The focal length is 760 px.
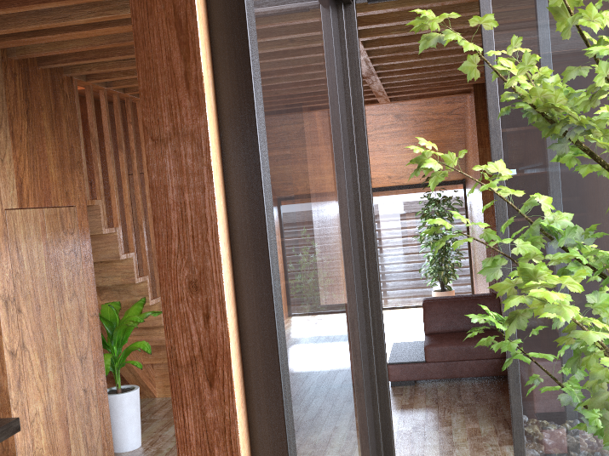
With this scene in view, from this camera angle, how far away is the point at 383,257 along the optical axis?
953cm

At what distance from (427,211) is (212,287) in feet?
26.2

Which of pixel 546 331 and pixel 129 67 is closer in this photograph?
pixel 546 331

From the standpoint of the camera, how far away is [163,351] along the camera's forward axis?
584 cm

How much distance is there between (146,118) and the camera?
1121mm

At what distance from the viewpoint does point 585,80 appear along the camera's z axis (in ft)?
9.88

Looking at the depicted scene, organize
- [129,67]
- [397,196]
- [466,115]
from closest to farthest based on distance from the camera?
[129,67]
[466,115]
[397,196]

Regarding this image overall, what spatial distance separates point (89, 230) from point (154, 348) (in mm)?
1561

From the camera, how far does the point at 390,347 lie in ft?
23.6

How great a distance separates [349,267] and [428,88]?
3700 mm

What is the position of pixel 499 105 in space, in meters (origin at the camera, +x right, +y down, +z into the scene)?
(0.80, -0.50, 3.07)

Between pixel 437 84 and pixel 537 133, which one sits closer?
pixel 537 133

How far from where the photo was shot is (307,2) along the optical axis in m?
2.30

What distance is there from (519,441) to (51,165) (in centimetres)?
271

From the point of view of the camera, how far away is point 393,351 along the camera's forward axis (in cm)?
609

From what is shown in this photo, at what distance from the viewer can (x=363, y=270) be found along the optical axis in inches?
123

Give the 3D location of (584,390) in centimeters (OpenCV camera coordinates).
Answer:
(116, 67, 307)

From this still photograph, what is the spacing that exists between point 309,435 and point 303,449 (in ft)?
0.28

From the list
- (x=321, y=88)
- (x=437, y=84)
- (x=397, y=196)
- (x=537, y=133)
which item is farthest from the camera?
(x=397, y=196)

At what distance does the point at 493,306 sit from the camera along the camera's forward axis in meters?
6.01

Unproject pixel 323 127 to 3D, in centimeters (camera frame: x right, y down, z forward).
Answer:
(6, -32, 240)

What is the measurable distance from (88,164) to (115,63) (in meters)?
2.28
